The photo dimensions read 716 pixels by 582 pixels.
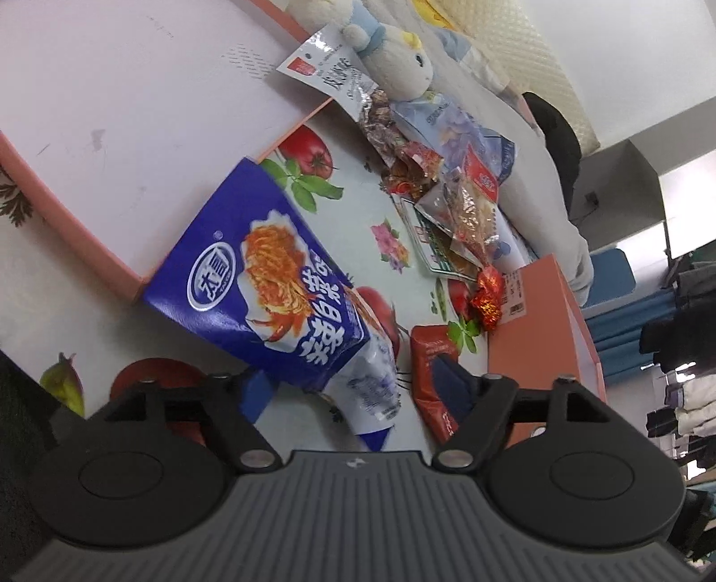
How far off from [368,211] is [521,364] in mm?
251

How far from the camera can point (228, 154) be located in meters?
0.21

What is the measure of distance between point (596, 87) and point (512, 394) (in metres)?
2.34

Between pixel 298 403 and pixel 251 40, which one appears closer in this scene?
pixel 298 403

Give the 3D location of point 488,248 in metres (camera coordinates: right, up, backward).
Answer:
(0.187, 0.047, -0.456)

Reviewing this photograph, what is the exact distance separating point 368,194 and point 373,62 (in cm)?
18.8

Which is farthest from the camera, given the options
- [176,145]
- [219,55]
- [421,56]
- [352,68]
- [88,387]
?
[421,56]

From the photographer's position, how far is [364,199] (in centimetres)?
32.4

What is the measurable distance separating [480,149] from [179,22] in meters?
0.46

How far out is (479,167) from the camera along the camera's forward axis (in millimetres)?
465

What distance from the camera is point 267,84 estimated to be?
27.2 cm

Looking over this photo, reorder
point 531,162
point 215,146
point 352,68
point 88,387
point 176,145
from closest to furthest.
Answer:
1. point 88,387
2. point 176,145
3. point 215,146
4. point 352,68
5. point 531,162

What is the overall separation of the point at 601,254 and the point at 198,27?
230.3 cm

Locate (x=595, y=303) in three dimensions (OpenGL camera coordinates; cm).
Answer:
(142.1, -13.5, -164.5)

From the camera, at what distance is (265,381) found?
125 millimetres

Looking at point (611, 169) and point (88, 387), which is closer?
point (88, 387)

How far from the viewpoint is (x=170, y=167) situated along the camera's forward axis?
0.17m

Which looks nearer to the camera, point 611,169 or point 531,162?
point 531,162

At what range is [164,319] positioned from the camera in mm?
146

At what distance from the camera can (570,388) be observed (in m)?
0.09

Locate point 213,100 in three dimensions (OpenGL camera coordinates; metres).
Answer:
(-0.113, 0.140, -0.216)

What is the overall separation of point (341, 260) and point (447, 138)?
0.34 metres

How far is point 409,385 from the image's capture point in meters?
0.27
